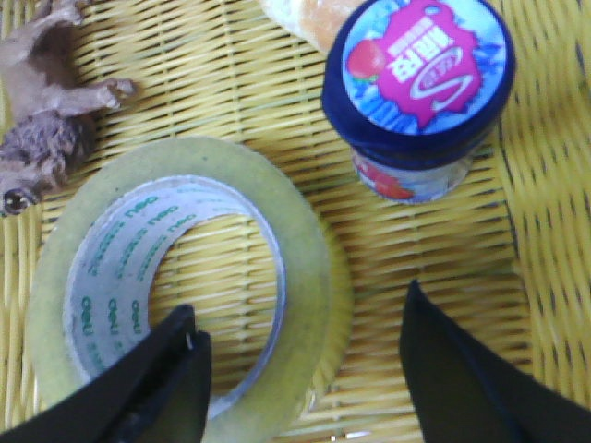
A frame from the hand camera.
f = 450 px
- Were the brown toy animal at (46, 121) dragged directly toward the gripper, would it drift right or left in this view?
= right
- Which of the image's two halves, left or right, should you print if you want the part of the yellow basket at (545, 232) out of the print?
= left
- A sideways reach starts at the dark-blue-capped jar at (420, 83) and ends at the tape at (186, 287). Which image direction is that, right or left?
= left
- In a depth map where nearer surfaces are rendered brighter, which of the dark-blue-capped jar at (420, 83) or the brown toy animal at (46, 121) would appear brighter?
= the dark-blue-capped jar
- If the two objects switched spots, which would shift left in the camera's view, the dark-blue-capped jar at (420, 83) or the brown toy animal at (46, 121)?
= the dark-blue-capped jar
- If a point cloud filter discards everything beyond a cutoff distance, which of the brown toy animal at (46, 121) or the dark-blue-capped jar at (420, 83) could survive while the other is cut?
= the dark-blue-capped jar
